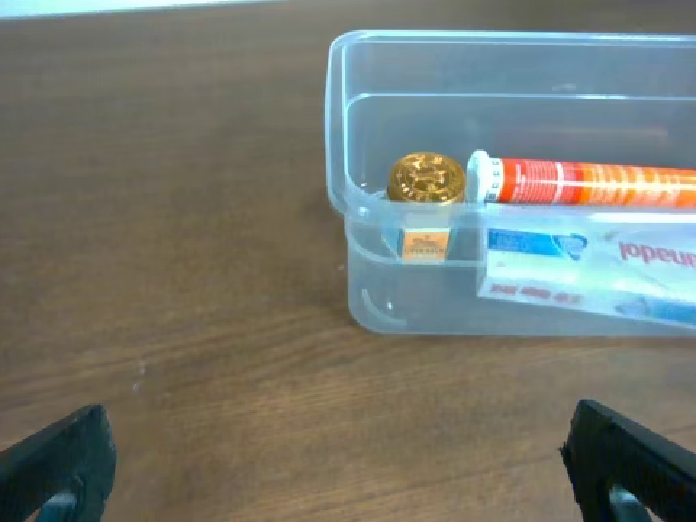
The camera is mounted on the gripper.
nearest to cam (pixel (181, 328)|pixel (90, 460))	Pixel (90, 460).
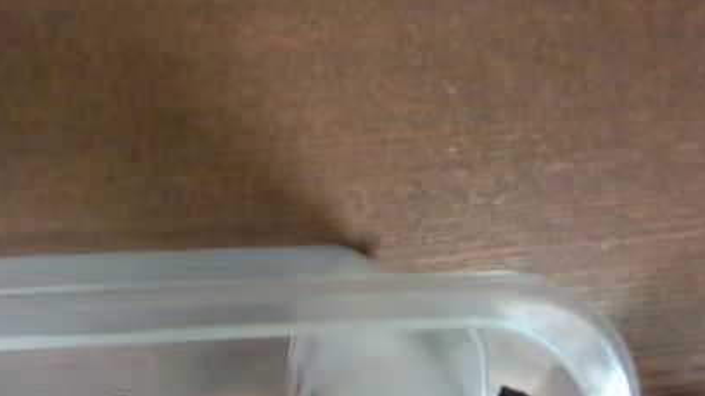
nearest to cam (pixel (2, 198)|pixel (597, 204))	Pixel (2, 198).
